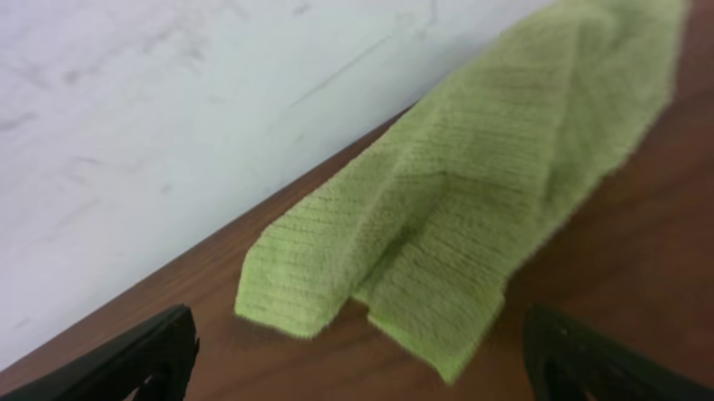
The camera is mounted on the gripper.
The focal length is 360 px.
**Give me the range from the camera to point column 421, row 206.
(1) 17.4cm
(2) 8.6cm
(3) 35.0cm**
(1)

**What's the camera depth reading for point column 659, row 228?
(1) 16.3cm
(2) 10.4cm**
(1)

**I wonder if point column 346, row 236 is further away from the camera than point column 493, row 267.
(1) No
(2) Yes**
(2)

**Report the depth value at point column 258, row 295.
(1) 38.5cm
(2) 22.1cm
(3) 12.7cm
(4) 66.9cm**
(2)

